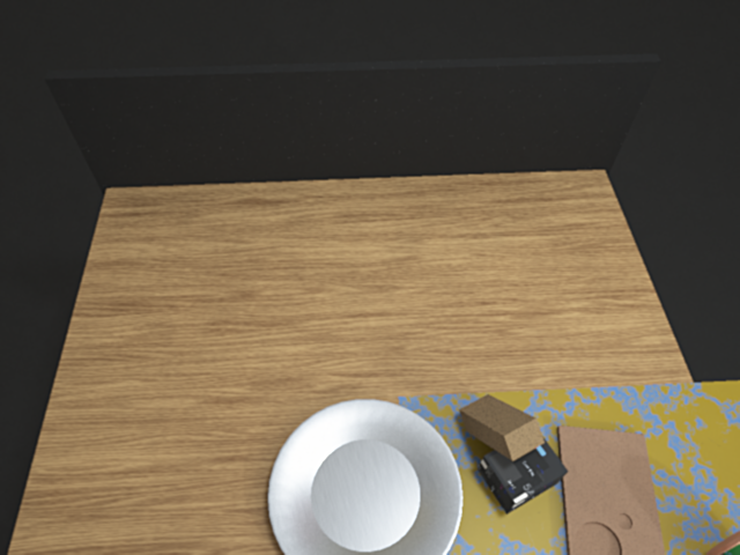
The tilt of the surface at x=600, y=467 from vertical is 90°.
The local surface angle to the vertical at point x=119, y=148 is 0°.
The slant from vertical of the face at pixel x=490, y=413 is 44°.
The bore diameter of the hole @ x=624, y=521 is 0.02 m.
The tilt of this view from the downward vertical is 36°.
